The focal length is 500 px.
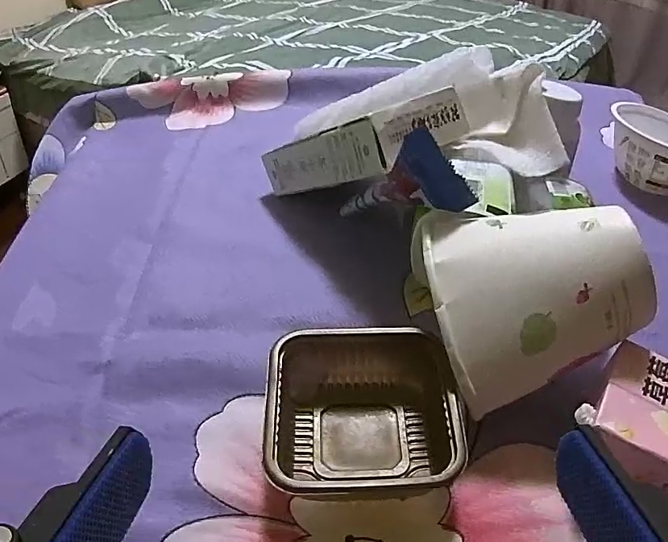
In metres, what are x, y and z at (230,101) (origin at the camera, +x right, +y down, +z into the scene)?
(-0.103, -0.169, 0.465)

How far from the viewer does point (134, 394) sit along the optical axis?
8.28 inches

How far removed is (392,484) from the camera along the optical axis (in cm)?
15.2

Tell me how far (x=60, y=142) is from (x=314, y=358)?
0.40 meters

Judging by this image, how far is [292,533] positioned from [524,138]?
0.25 metres

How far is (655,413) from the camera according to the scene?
6.00 inches

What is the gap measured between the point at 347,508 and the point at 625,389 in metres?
0.12

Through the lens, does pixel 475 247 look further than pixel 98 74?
No

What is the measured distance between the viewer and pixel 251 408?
0.21m

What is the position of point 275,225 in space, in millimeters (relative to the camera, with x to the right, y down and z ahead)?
(-36, -28, 309)

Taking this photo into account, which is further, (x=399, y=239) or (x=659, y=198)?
(x=659, y=198)

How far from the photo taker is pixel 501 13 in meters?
1.76

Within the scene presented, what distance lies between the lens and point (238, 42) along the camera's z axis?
133.4 cm

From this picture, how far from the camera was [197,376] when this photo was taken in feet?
0.72

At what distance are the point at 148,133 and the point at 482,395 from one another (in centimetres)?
38.4

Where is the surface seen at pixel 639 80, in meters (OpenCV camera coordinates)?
(1.784, -1.150, 2.367)

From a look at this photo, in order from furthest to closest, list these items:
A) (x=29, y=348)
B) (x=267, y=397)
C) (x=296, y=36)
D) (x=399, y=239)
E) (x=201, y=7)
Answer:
1. (x=201, y=7)
2. (x=296, y=36)
3. (x=399, y=239)
4. (x=29, y=348)
5. (x=267, y=397)

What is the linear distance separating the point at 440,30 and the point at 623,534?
1620mm

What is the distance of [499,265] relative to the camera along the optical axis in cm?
17.9

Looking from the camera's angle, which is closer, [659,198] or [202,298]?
[202,298]

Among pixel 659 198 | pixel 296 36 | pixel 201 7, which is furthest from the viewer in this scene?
pixel 201 7

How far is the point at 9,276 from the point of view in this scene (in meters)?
0.28

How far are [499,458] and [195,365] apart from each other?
0.467 feet
